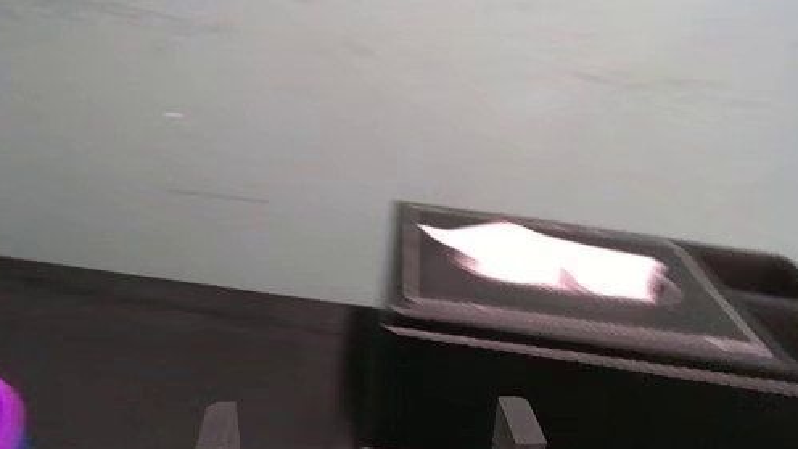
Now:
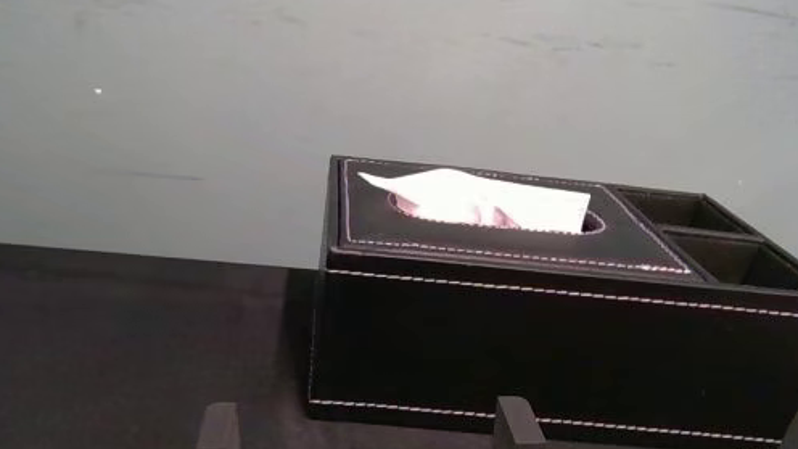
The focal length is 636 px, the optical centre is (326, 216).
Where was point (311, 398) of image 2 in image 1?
[362, 445]
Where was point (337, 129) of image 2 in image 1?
[401, 159]
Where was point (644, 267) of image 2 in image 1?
[711, 340]
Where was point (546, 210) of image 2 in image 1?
[614, 273]
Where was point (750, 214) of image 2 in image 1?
out of view
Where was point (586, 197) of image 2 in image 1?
[657, 261]
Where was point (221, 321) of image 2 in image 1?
[280, 358]
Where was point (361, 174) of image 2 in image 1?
[420, 226]
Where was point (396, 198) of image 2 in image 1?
[455, 253]
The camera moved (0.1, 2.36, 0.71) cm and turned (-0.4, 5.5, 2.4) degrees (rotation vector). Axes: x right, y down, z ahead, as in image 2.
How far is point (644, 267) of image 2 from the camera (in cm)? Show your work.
Same point in image 1: (711, 340)
Lens distortion: small
Corrected for the turn = (711, 340) rotated by (0.4, -5.5, -2.4) degrees = (636, 315)
Disparity in y = 315 - 267 = 48 px
Pixels from centre = 315 - 216 = 99 px
Depth = (focal length · move down - pixels from centre · move ahead) / disparity = (636 · 2.36 - 99 · 0.71) / 48 = (1500.96 - 70.29) / 48 = 1430.67 / 48 = 29.8 cm
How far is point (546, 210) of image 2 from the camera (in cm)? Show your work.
Same point in image 1: (614, 273)
Lens distortion: small
Corrected for the turn = (614, 273) rotated by (0.4, -5.5, -2.4) degrees = (545, 256)
Disparity in y = 256 - 210 = 46 px
Pixels from centre = 256 - 216 = 40 px
Depth = (focal length · move down - pixels from centre · move ahead) / disparity = (636 · 2.36 - 40 · 0.71) / 46 = (1500.96 - 28.4) / 46 = 1472.56 / 46 = 32.0 cm
